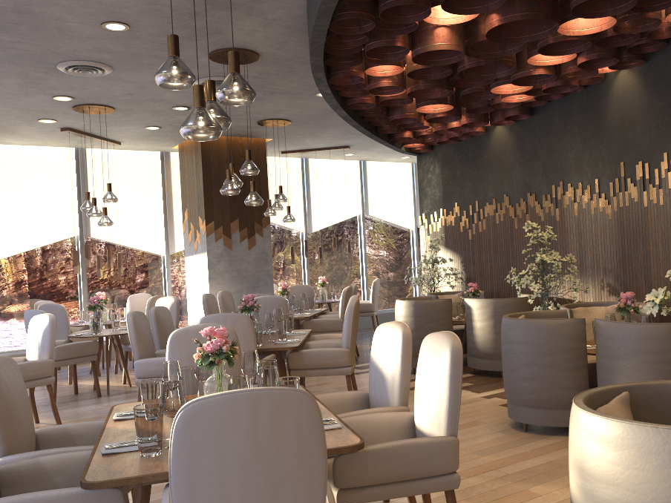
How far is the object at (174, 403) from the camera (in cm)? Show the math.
Edge pixels: (163, 378), (165, 422)
Real span ≈ 16.2 cm
Apparent span = sqrt((165 - 163)^2 + (422 - 378)^2) = 44 px
Focal length ≈ 660 px
Distance = focal length * real span / apparent span = 660 * 16.2 / 44 = 243.0 cm
